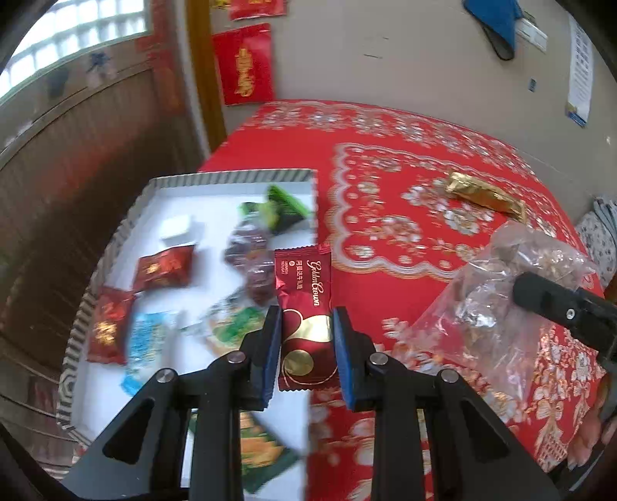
What's the z-distance of the gold foil packet seen at column 483, row 192 from the camera?
A) 2.4 inches B) 6.5 inches C) 10.7 inches D) 3.9 inches
Answer:
C) 10.7 inches
Please tell me the depth of the striped box seen at column 231, row 177 as seen from the camera.
A) 10.5 inches B) 18.8 inches
Answer:
A) 10.5 inches
Report the point-to-point distance between the gold foil packet seen at column 483, row 192 and the dark red candy packet seen at column 304, row 308.
A) 13.0 inches B) 21.4 inches
Answer:
A) 13.0 inches
Which has more distance from the camera: the dark red candy packet seen at column 304, row 308 or pixel column 284, row 160?
A) pixel column 284, row 160 B) the dark red candy packet seen at column 304, row 308
Answer:
A) pixel column 284, row 160
Could you tell me how far apart pixel column 237, row 257 and the striped box seen at column 231, row 177 really are?
A) 9.2 inches B) 4.8 inches C) 17.7 inches D) 34.0 inches
Answer:
B) 4.8 inches
Could you estimate how far pixel column 237, row 257 is from the camera?
A) 15.4 inches B) 11.0 inches C) 7.8 inches
Answer:
C) 7.8 inches
From where this photo was taken, how far away is pixel column 201, row 308?
A) 2.4 inches B) 4.3 inches C) 7.6 inches
Answer:
C) 7.6 inches
